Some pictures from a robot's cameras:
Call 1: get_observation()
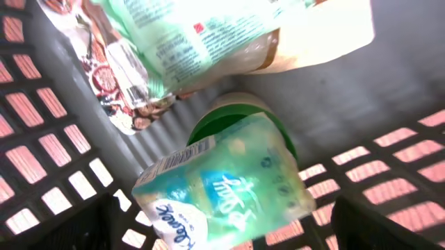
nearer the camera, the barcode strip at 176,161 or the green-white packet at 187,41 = barcode strip
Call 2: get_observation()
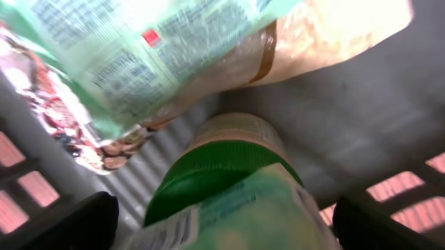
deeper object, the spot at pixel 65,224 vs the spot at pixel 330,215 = spot at pixel 330,215
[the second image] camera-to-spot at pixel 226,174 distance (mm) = 75
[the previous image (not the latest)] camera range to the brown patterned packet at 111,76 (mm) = 179
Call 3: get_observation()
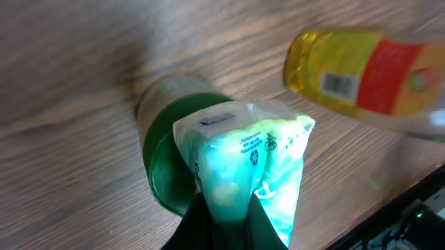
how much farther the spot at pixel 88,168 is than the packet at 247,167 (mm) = 102
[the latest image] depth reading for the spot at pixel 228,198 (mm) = 68
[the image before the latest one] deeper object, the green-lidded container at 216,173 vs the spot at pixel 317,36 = spot at pixel 317,36
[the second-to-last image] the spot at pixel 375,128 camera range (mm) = 149
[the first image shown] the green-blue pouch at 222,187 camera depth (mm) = 101
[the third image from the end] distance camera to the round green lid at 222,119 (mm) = 124
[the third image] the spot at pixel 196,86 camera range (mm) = 152
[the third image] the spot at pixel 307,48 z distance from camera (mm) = 185
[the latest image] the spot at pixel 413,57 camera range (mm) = 120
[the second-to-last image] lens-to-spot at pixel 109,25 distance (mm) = 90
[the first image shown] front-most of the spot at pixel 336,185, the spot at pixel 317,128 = spot at pixel 336,185
